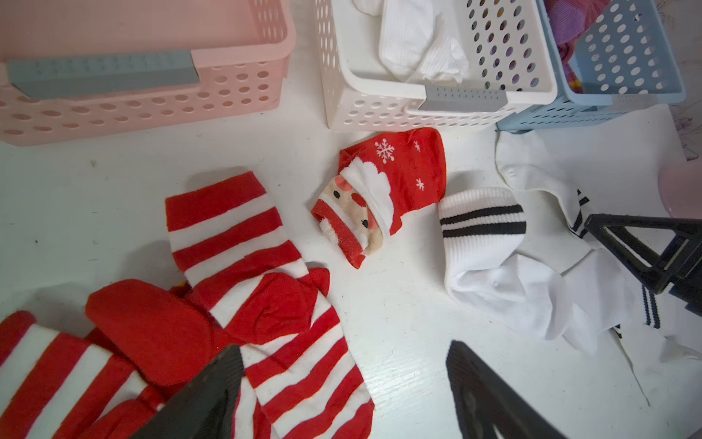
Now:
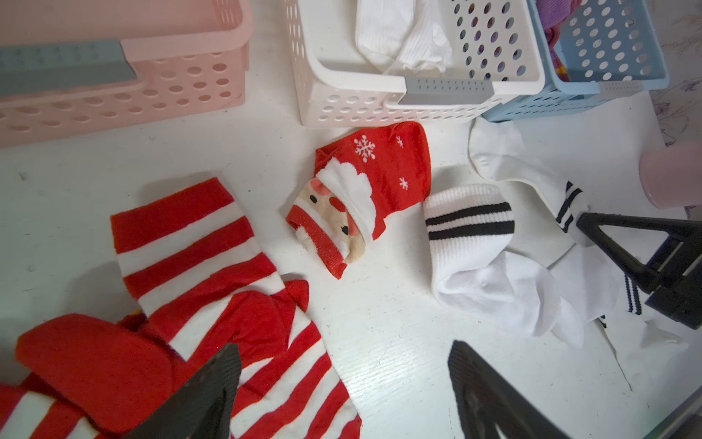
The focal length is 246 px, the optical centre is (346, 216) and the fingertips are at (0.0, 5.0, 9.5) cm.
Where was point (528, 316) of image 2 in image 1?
[540, 319]
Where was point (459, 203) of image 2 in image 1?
[472, 205]
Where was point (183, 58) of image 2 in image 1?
[235, 66]
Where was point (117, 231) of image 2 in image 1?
[170, 212]
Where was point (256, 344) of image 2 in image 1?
[283, 320]
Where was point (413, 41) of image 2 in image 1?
[432, 54]
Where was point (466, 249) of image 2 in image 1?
[478, 248]
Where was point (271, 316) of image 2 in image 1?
[296, 296]
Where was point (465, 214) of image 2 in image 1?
[478, 214]
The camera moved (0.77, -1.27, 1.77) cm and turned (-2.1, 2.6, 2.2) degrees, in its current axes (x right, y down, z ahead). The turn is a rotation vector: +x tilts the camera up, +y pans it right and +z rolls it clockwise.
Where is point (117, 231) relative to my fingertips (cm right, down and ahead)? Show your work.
Same point in image 1: (170, 212)
Lens distortion: small
With the camera's turn undone = (170, 212) rotated by (2.1, -2.6, -2.2) degrees = (152, 210)
Shift in x = 152 - 117 = 35 px
Pixels from centre = 152 - 346 = -194 px
Depth = (focal length * move right - pixels from centre * move ahead) / shift = (246 * 0.77 - (-194) * 1.77) / 35 = (189.42 - (-343.38)) / 35 = 532.8 / 35 = 15.2 cm
Right of the camera = (x - centre x) * depth / focal length = (117 - 346) * 15.2 / 246 = -14.1 cm
Down from the camera = (y - centre y) * depth / focal length = (231 - 216) * 15.2 / 246 = 0.9 cm
Offset = (right, down, depth) - fingertips = (-14.1, 0.9, 15.2) - (0.0, 5.0, 9.5) = (-14.1, -4.1, 5.7) cm
Between the fingers? no
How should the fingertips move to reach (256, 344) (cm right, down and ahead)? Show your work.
Same point in image 1: (283, 320)
Lens distortion: small
With the camera's turn undone = (283, 320) rotated by (2.1, -2.6, -2.2) degrees = (276, 313)
Shift in y = 313 - 344 = -31 px
Pixels from centre = 313 - 216 = 97 px
Depth = (focal length * move down - pixels from centre * move ahead) / shift = (246 * (-1.27) - 97 * 1.77) / (-31) = (-312.42 - 171.69) / (-31) = -484.11 / (-31) = 15.6 cm
Right of the camera: about -5.7 cm
Down from the camera: about 7.6 cm
Offset = (right, down, depth) - fingertips = (-5.7, 7.6, 15.6) - (0.0, 5.0, 9.5) = (-5.7, 2.6, 6.1) cm
Between the fingers? no
